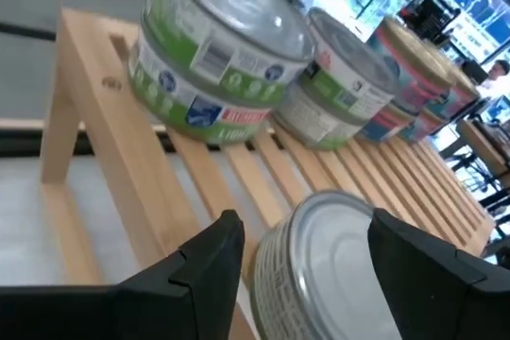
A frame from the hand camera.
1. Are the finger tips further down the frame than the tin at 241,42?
Yes.
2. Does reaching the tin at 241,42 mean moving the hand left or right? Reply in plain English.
The answer is left.
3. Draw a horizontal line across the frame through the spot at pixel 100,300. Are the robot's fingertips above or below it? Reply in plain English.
In the frame, the robot's fingertips are above the spot at pixel 100,300.
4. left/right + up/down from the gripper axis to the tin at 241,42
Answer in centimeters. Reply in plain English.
It's 2.5 centimetres left and 6.3 centimetres up in the gripper's frame.
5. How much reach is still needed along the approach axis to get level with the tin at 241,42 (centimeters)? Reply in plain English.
Around 4.1 centimetres to go.
